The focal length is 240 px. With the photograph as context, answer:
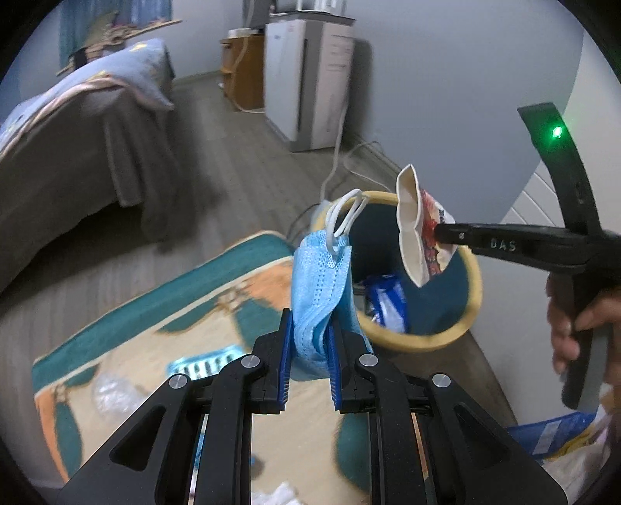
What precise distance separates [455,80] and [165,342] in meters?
0.83

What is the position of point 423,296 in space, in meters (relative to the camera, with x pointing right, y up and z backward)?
(0.215, -0.075, -0.417)

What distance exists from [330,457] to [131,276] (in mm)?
635

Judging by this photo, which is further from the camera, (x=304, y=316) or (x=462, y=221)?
(x=462, y=221)

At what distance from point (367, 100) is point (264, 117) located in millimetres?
639

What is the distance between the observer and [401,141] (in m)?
0.72

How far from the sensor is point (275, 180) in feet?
2.61

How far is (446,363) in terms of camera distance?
457mm

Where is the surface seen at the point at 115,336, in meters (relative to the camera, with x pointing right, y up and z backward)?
(-0.244, -0.100, -0.213)

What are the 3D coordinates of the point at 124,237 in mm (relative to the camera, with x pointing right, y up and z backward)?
(-596, 62, -590)

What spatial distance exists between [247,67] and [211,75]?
1747 mm

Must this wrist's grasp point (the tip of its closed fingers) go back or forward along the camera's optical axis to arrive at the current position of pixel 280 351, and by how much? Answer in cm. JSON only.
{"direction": "back", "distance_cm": 5.0}

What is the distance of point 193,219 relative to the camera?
2.155 feet

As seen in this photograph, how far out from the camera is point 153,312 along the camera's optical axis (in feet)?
0.79

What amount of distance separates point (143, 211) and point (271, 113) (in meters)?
0.76

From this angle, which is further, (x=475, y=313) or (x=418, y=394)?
(x=475, y=313)

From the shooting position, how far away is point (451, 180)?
603 millimetres

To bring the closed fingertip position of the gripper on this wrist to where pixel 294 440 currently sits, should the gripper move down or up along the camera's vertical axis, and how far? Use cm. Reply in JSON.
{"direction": "down", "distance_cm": 14.7}

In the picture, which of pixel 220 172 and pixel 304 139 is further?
pixel 304 139

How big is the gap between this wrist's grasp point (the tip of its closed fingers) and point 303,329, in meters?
0.03

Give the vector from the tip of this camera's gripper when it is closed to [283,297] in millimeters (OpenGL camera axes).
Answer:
(-31, -13, -146)

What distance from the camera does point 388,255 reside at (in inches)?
17.97

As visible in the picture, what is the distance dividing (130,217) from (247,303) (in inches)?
26.95

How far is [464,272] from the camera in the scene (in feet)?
1.02

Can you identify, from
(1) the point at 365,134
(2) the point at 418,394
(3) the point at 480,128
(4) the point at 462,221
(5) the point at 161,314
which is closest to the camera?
(2) the point at 418,394

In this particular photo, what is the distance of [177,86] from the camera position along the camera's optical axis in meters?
1.82

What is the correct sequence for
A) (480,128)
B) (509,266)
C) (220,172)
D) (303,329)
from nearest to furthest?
(303,329)
(509,266)
(480,128)
(220,172)
